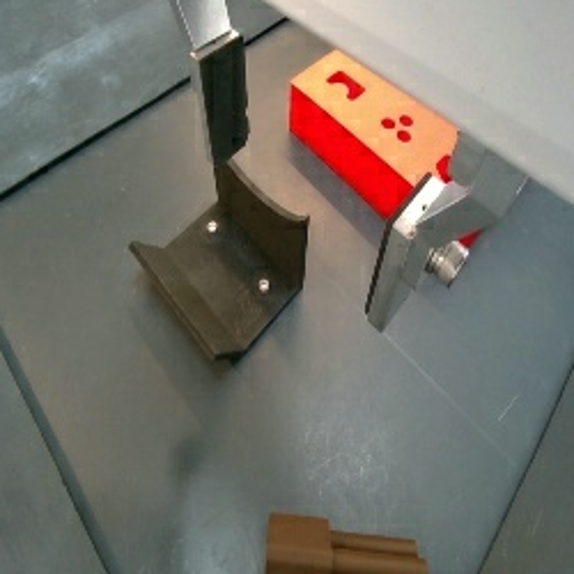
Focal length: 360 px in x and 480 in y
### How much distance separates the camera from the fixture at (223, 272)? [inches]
13

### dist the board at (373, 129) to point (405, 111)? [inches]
2

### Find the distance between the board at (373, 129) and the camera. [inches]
15

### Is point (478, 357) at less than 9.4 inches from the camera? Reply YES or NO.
NO.

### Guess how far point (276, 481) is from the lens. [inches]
11

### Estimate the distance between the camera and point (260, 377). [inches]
12

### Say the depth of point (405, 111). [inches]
15

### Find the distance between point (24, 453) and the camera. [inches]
10

